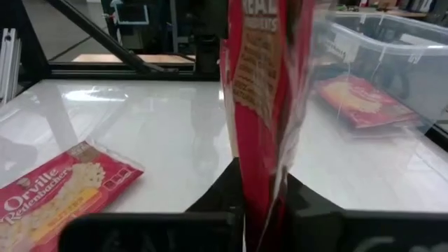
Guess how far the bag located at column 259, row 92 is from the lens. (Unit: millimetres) 67 millimetres
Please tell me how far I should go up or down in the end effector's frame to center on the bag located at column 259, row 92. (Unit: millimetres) up 42 millimetres
